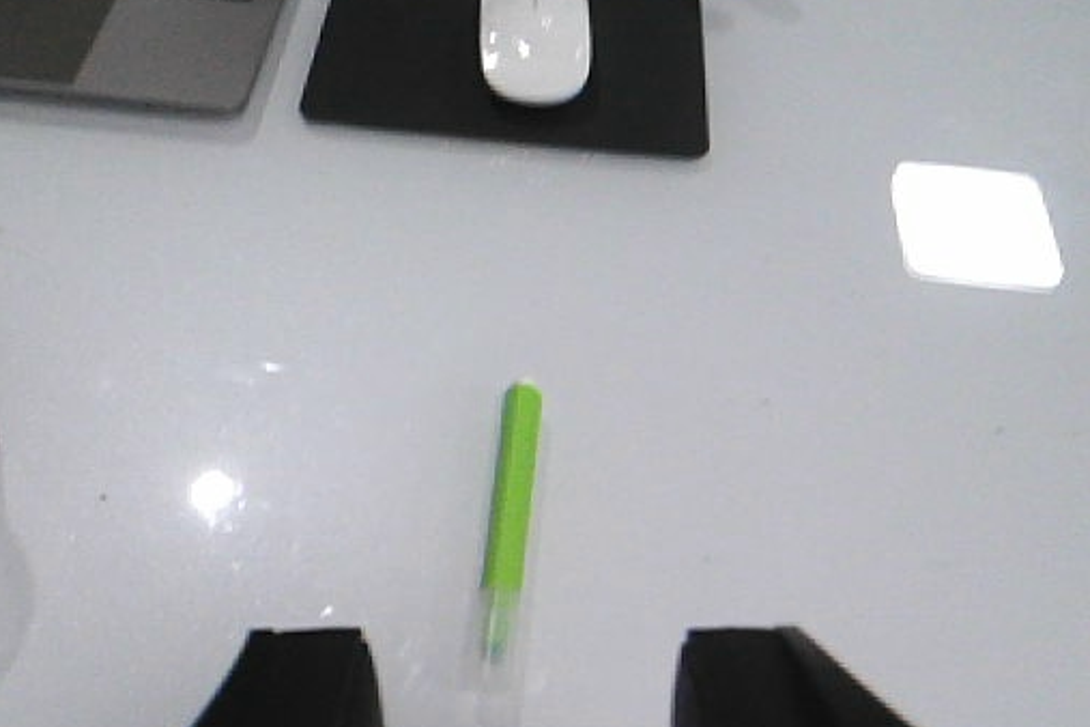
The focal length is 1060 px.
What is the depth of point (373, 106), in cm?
53.7
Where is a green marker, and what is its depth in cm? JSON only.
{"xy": [504, 556], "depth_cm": 38.9}
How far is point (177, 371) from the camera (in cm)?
43.8
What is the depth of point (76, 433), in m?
0.42
